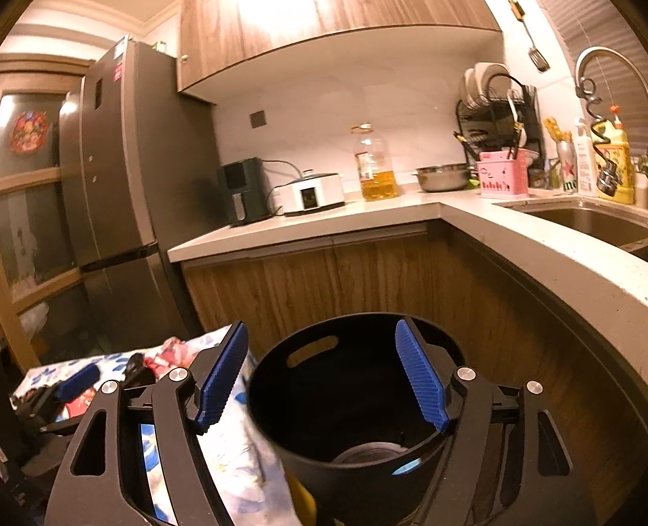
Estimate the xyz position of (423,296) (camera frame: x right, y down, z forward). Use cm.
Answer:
(32.3, 11.0, 79.2)

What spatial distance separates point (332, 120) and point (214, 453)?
1344 mm

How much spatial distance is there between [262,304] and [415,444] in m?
0.684

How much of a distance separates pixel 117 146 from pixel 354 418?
1.110 meters

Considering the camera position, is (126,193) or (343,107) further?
(343,107)

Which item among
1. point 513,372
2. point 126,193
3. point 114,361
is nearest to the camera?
point 513,372

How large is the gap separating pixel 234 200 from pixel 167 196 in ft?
0.994

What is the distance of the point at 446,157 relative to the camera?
1.124 metres

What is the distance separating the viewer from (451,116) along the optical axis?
1047 millimetres

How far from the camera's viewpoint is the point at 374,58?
0.987 meters

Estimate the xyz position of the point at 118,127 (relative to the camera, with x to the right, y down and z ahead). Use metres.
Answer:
(-0.766, -0.502, 0.627)

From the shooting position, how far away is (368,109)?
3.659 ft

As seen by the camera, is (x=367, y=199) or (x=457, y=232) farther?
(x=367, y=199)

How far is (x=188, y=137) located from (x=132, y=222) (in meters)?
0.545

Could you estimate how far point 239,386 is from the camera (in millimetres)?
357

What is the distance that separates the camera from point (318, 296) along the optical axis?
2.783 feet

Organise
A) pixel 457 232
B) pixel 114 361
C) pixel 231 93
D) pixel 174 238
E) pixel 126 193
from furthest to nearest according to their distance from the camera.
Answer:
pixel 231 93
pixel 174 238
pixel 126 193
pixel 457 232
pixel 114 361

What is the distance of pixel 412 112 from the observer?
3.550 ft

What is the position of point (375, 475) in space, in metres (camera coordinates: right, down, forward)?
(0.038, 0.156, 0.138)

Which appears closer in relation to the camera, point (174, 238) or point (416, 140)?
point (174, 238)

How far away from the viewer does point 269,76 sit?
3.378 feet

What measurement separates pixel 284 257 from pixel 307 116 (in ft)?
2.671

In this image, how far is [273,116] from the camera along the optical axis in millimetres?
1195
